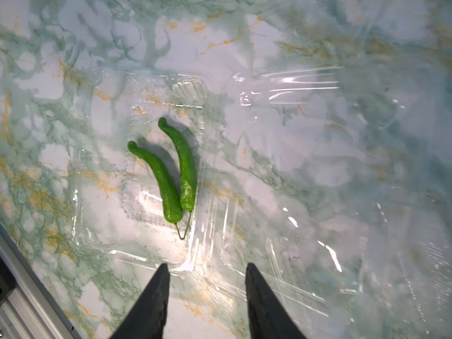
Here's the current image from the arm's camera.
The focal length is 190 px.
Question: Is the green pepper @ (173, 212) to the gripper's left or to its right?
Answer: left

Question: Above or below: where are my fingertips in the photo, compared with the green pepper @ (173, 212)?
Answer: below

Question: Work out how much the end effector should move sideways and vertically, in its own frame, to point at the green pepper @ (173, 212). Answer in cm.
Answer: left 3, down 5

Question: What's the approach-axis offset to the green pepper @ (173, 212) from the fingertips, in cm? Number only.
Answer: 10

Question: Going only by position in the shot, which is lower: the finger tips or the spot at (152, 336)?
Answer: the spot at (152, 336)

